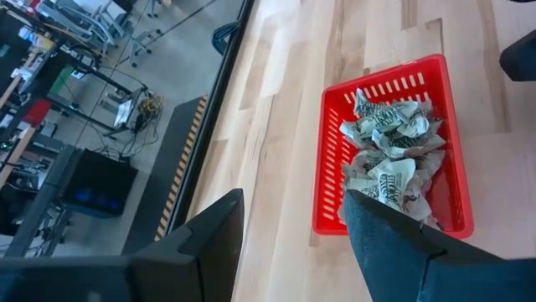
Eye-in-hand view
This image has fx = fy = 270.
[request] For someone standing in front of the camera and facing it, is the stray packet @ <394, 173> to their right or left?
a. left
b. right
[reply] a
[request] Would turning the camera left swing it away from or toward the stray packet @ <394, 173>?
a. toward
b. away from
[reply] b
